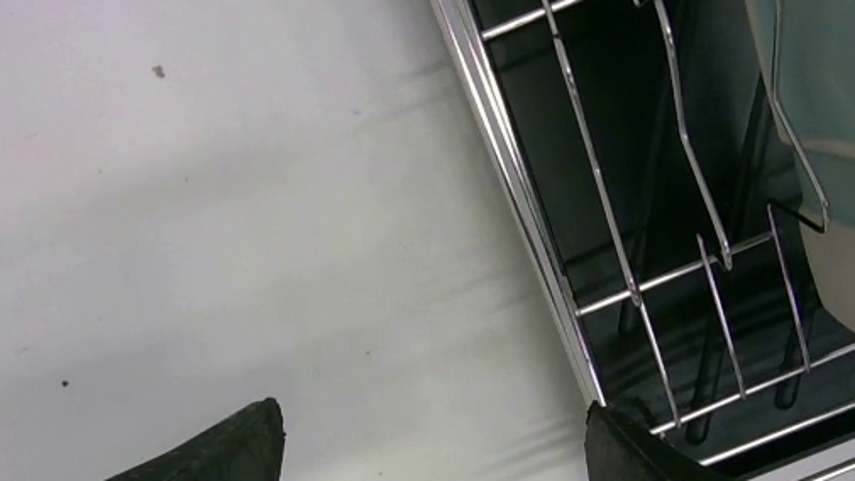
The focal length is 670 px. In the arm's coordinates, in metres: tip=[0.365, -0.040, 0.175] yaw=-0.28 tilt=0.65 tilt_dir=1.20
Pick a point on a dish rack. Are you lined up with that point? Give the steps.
Dish rack: at (644, 146)
Where the gripper would land if lowered straight down: (424, 299)
Error right in the image ≈ 0.094 m
Error up in the image ≈ 0.068 m
Image right, in the arm's axes = (cos(yaw), sin(yaw)) = (cos(-0.28), sin(-0.28)) = (0.961, -0.276)
Image up, in the arm's axes = (-sin(yaw), cos(yaw)) = (0.276, 0.961)
Move = error right × image right + error up × image up = 0.094 × (0.961, -0.276) + 0.068 × (0.276, 0.961) = (0.109, 0.039) m
Target = tip + move = (0.365, -0.040) + (0.109, 0.039) = (0.474, -0.001) m
Length of the move = √(0.109² + 0.039²) = 0.116 m
Lined up (within 0.02 m)? 0.116 ≥ 0.02, so no
